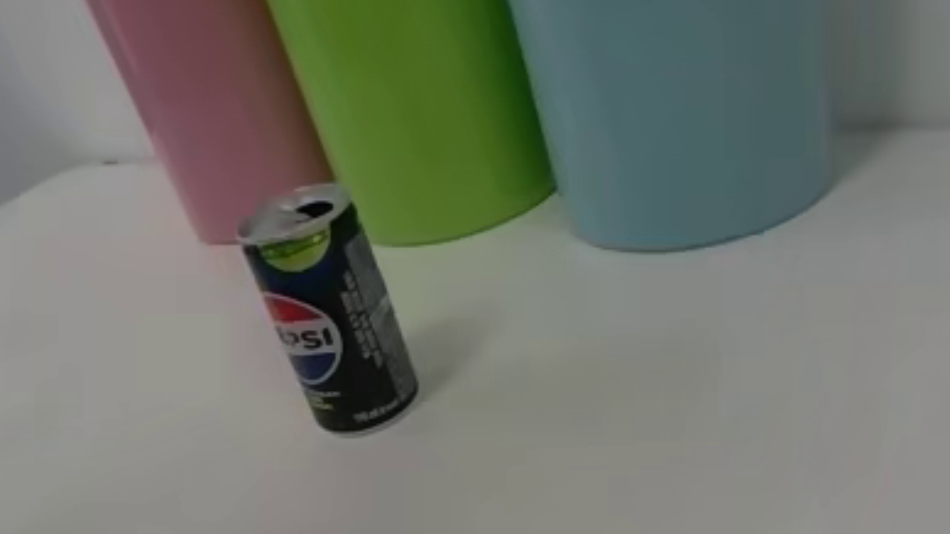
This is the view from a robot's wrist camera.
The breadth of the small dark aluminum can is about 5 centimeters.
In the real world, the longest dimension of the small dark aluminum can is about 11 centimeters.
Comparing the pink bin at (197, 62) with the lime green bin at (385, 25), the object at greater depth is the pink bin.
